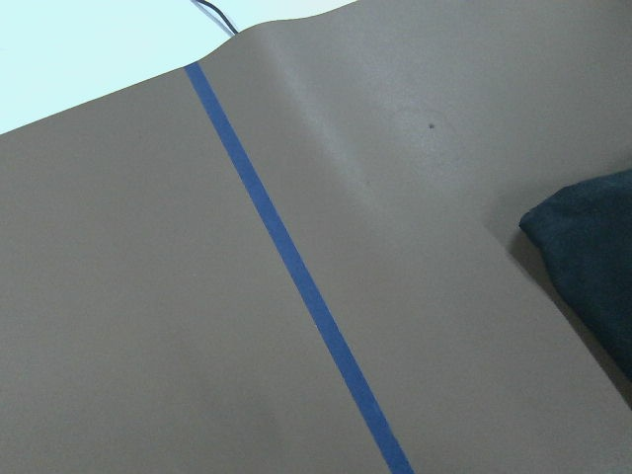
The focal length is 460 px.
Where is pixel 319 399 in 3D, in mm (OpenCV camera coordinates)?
(2, 83, 238)

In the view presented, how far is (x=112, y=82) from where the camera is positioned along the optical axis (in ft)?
1.382

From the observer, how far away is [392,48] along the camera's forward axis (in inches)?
12.63

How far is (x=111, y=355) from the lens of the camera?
0.798 ft

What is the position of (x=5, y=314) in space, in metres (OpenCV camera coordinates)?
(-0.169, 0.041, 0.249)

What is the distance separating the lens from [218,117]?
11.66 inches

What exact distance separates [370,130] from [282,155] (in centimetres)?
5.9

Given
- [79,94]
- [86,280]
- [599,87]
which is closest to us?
[86,280]

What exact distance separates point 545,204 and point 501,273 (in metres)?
0.054

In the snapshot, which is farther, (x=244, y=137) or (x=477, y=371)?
(x=244, y=137)

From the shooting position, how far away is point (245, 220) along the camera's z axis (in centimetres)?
27.2

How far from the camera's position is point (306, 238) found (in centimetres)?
26.9

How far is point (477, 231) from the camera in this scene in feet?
0.896

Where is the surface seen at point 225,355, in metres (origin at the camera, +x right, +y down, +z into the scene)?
(-0.048, 0.062, 0.244)

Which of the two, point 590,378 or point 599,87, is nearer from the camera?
point 590,378

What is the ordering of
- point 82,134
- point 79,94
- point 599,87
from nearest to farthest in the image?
point 82,134, point 599,87, point 79,94

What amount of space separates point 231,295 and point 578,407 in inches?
7.58

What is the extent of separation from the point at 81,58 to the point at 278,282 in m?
0.328

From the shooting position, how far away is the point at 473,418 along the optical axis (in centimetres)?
23.6

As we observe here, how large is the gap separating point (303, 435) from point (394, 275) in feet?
0.324

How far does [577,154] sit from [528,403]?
0.160m

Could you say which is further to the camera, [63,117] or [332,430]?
[63,117]

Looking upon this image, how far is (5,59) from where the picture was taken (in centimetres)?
42.8
